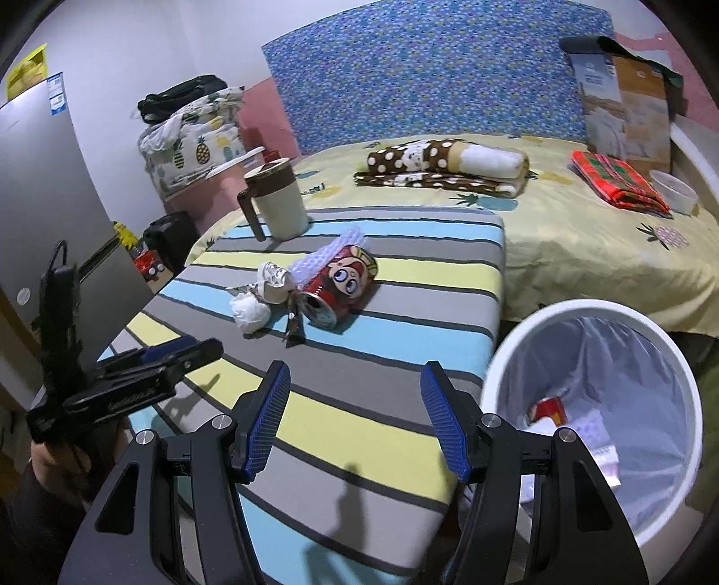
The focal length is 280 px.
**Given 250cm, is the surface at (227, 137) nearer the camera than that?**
yep

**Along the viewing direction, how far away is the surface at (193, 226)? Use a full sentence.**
The surface at (193, 226) lies at roughly 113.7cm from the camera.

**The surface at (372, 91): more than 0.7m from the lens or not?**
yep

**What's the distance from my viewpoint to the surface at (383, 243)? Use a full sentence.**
The distance from the camera to the surface at (383, 243) is 38.1cm.

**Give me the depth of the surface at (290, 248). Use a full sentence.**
The estimated depth of the surface at (290, 248) from the camera is 44.5cm.

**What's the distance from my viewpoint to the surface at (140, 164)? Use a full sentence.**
The camera is separated from the surface at (140, 164) by 106.5cm.

